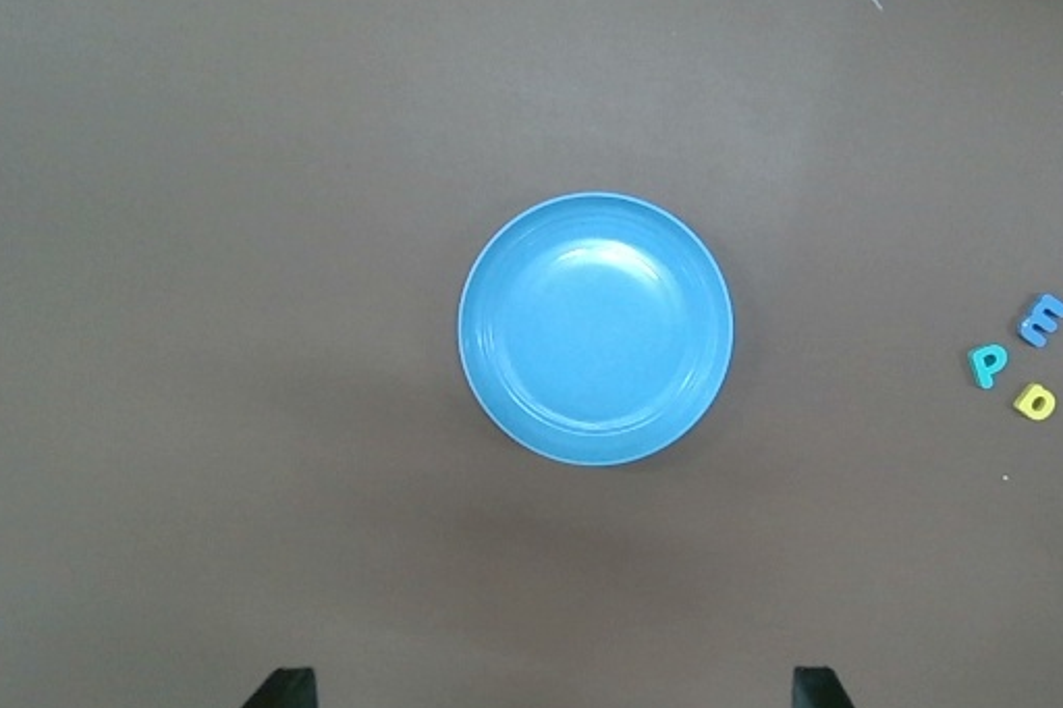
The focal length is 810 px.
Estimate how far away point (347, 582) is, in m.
0.636
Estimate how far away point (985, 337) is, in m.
0.610
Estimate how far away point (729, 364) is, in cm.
61.0
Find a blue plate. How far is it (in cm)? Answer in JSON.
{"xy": [594, 310], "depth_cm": 59.4}
